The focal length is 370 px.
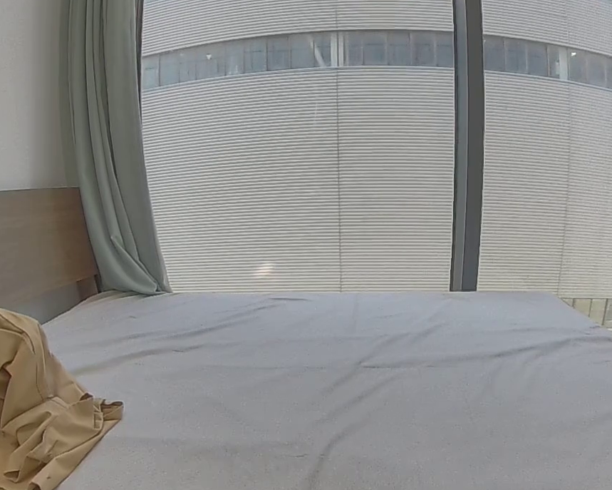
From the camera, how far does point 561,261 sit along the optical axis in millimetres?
1346

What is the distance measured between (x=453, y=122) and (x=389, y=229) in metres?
0.53

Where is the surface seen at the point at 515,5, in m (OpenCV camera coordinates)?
(0.821, -1.031, 1.285)

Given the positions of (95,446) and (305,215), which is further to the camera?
(305,215)

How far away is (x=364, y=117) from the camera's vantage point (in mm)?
1512

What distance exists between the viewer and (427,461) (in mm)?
440

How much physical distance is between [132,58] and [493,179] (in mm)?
1541

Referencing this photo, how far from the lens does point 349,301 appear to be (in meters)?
1.30

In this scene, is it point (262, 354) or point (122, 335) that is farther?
point (122, 335)

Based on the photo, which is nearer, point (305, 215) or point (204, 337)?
point (204, 337)

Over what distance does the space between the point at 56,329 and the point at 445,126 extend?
64.48 inches

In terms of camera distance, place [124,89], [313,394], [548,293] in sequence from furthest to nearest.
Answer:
[124,89]
[548,293]
[313,394]

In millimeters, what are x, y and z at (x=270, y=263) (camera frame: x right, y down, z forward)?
(-155, 78, 1614)

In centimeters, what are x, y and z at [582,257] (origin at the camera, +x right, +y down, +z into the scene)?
(116.7, 0.9, 132.6)

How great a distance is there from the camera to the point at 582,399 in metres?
0.54

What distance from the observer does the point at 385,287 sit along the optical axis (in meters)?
1.57

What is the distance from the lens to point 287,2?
58.95 inches

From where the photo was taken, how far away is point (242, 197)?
1.59 meters

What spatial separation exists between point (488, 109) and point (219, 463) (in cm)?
147.9

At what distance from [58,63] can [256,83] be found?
89.5 cm

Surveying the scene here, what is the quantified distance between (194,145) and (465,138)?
1.11 m

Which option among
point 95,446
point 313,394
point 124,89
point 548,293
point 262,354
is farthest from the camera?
point 124,89

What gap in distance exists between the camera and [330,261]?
1.59 m
